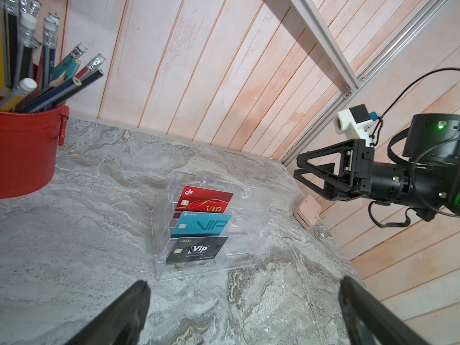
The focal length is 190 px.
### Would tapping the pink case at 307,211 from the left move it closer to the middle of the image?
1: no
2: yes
1

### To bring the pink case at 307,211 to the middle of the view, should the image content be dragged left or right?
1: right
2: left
2

